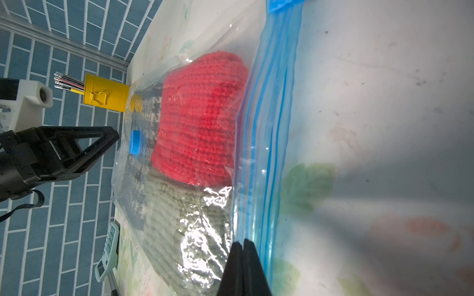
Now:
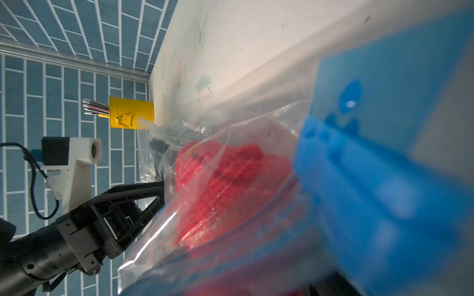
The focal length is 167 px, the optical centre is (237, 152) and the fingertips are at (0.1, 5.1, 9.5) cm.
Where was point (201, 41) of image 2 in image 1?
[186, 16]
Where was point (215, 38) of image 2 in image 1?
[197, 11]
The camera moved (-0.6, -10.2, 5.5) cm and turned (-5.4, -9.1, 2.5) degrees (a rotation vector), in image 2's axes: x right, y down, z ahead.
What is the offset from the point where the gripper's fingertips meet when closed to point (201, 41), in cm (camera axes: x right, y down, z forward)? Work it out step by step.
In image 1: (186, 16)
Lens distortion: small, but non-square pixels can throw off triangulation
Estimated depth ≈ 21.3 cm
Right of the camera ≈ -4.6 cm
Down from the camera ≈ -13.3 cm
Offset = (right, down, depth) − fingertips = (-4.6, -13.3, 21.3) − (0.1, 5.1, 9.5) = (-4.7, -18.4, 11.8) cm
Would closing now pinch that exact spot? no
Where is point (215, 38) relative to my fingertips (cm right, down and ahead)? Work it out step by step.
In image 1: (197, 11)
Lens distortion: small, but non-square pixels can throw off triangulation
Estimated depth ≈ 18.1 cm
Right of the camera ≈ -2.4 cm
Down from the camera ≈ -11.6 cm
Offset = (right, down, depth) − fingertips = (-2.4, -11.6, 18.1) − (0.1, 5.1, 9.5) = (-2.5, -16.7, 8.6) cm
Would closing now pinch that exact spot? no
